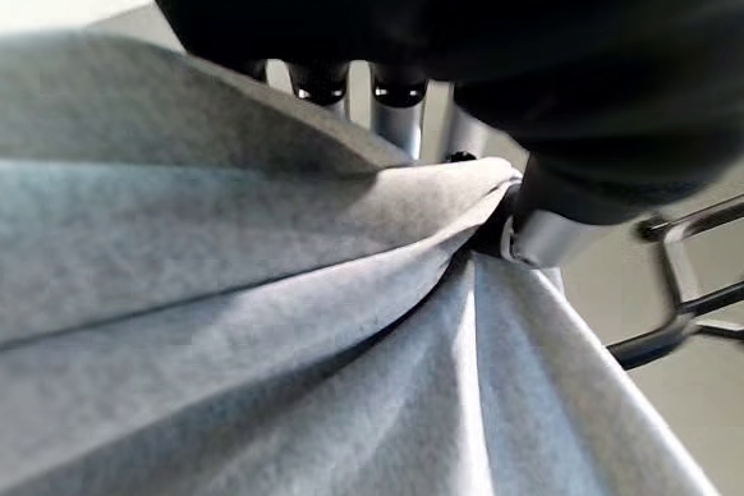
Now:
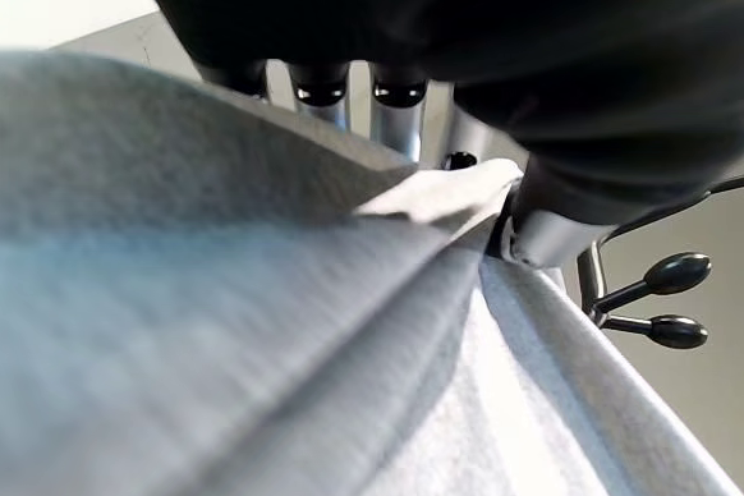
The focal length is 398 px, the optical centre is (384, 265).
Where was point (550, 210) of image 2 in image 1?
on the gripper
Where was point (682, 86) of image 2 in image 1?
on the gripper
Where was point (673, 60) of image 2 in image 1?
on the gripper
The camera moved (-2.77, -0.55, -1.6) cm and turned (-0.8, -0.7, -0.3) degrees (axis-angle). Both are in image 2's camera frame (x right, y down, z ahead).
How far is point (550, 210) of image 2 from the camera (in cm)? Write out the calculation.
Same point in image 1: it moves with the camera, so can't triangulate
Depth by eye ≈ 7.0 cm
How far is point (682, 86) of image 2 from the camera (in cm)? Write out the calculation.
Same point in image 1: it moves with the camera, so can't triangulate
Depth by eye ≈ 4.2 cm
